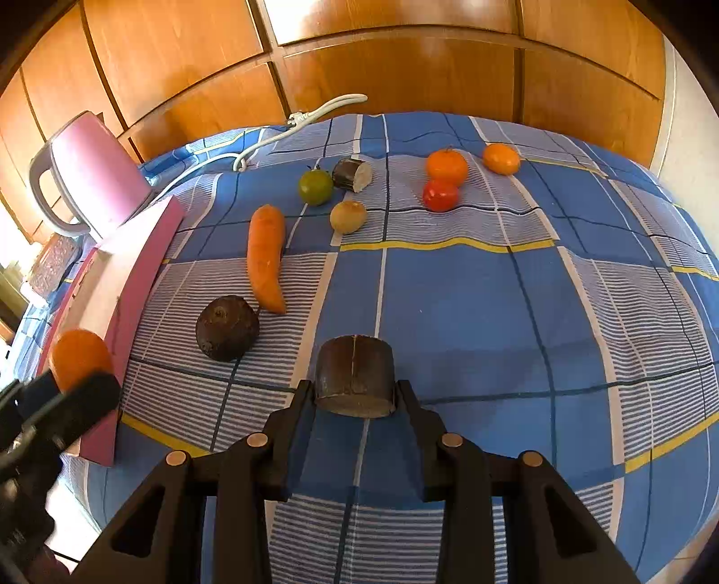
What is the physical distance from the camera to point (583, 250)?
0.524ft

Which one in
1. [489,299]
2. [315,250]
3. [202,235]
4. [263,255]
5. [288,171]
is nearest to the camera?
[489,299]

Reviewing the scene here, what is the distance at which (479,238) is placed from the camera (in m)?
0.180

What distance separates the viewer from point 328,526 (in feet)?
0.304

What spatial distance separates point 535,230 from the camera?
17.3cm

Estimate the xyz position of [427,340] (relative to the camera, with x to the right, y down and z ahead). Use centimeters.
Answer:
(3.9, 1.4, 14.2)

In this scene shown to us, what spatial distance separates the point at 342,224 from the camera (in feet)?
0.647

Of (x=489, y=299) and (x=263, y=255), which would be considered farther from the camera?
(x=263, y=255)

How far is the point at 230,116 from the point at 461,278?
1.598 feet

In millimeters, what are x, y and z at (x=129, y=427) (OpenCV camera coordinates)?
(-156, 80, 132)

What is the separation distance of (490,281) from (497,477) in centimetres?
12.4

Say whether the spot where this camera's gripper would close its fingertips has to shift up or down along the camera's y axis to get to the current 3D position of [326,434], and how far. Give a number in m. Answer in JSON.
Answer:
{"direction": "down", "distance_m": 0.019}

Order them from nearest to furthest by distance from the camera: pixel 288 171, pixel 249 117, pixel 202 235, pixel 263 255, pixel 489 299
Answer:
pixel 489 299 → pixel 263 255 → pixel 202 235 → pixel 288 171 → pixel 249 117

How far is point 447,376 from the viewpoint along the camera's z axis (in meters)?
0.127

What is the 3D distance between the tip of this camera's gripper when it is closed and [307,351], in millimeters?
37

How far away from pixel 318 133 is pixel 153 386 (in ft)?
1.207

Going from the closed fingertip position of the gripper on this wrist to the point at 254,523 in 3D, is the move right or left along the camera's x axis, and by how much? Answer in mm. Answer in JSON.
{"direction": "left", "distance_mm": 23}

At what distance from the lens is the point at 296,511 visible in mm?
98

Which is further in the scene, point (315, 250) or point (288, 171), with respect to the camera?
point (288, 171)

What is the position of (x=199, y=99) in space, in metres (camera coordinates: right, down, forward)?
(-0.280, -0.391, 0.330)

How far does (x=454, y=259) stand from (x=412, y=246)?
31 mm

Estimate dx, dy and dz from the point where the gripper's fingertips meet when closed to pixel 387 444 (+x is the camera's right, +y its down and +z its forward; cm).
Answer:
(1.4, 2.1, -1.8)

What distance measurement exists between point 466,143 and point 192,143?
47.4 centimetres

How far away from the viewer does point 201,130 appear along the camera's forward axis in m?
0.385

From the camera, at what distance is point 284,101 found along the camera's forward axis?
1.165ft

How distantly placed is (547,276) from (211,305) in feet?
0.716

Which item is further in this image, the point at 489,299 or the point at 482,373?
the point at 489,299
